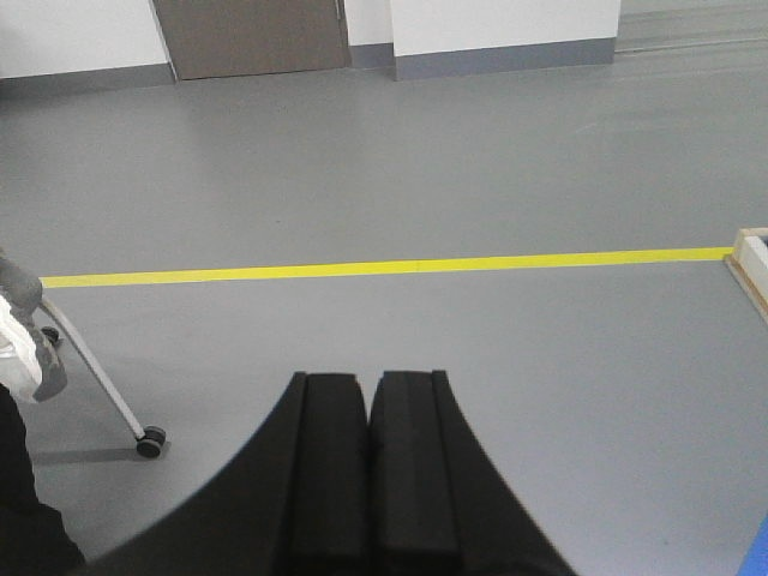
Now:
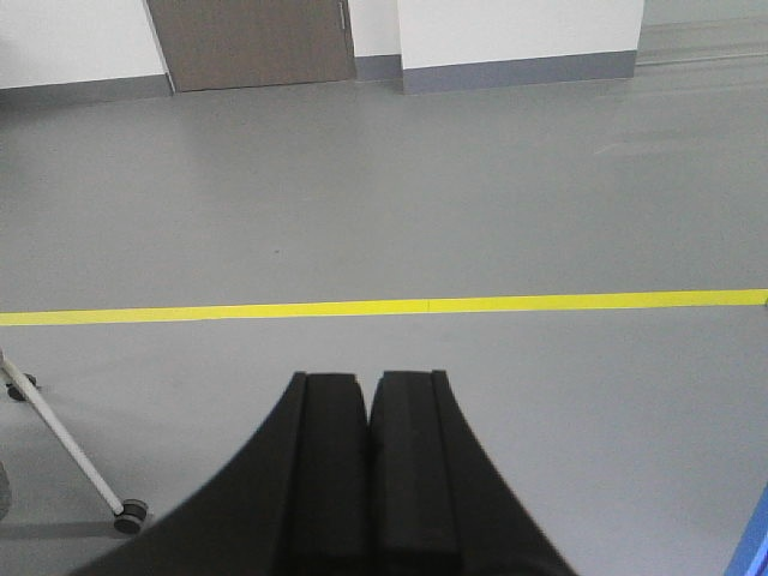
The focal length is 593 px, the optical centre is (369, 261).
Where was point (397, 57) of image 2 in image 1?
[390, 45]
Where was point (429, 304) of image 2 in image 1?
[418, 264]
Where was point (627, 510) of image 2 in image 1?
[590, 428]
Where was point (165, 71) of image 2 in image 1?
[167, 60]
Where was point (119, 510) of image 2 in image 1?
[141, 435]
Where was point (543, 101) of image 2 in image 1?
[527, 85]
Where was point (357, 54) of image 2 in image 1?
[351, 43]
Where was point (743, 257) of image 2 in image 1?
[705, 220]
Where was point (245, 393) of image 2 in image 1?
[251, 341]
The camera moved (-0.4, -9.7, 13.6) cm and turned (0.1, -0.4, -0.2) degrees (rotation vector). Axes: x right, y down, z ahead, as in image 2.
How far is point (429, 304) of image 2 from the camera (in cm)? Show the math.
In image 1: (418, 264)
Lens distortion: small
Without the rotation = (418, 264) rotated by (-0.1, 0.4, 0.2) degrees = (422, 265)
Shift in y = 265 - 304 = -39 px
Pixels from centre = 265 - 261 = 4 px
Depth = (focal length · move down - pixels from centre · move ahead) / shift = (593 · (-9.7) - 4 · 13.6) / (-39) = (-5752.1 - 54.4) / (-39) = -5806.5 / (-39) = 148.9 cm
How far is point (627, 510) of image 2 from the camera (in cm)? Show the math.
In image 1: (590, 428)
Lens distortion: small
Without the rotation = (590, 428) rotated by (-0.1, 0.4, 0.2) degrees = (594, 430)
Shift in y = 430 - 510 = -80 px
Pixels from centre = 430 - 261 = 169 px
Depth = (focal length · move down - pixels from centre · move ahead) / shift = (593 · (-9.7) - 169 · 13.6) / (-80) = (-5752.1 - 2298.4) / (-80) = -8050.5 / (-80) = 100.6 cm
